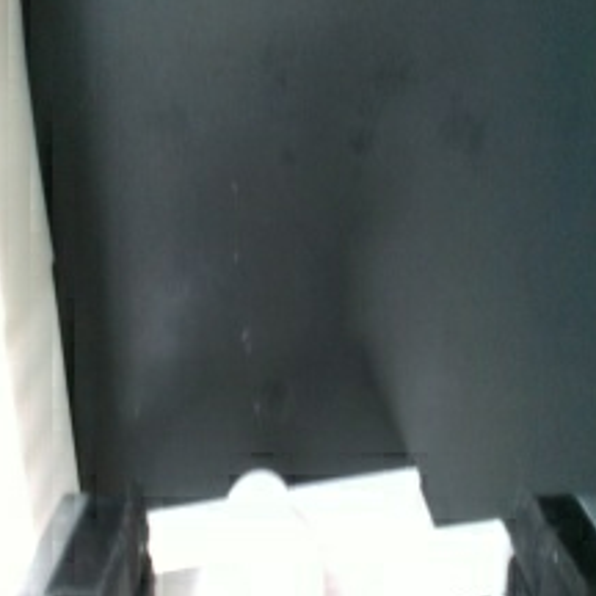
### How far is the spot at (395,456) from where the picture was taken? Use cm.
In camera coordinates, the spot at (395,456) has a depth of 15.6 cm.

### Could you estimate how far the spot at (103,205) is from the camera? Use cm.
The estimated depth of the spot at (103,205) from the camera is 12.9 cm.

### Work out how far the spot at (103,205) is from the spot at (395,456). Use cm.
A straight line from the spot at (103,205) to the spot at (395,456) would be 10.7 cm long.

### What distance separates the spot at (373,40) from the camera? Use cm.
The depth at the spot at (373,40) is 12.8 cm.

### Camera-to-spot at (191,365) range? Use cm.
The depth of the spot at (191,365) is 14.1 cm.

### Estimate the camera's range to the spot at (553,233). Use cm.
The distance from the camera to the spot at (553,233) comes out to 14.6 cm.

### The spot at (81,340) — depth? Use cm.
The depth of the spot at (81,340) is 13.6 cm.

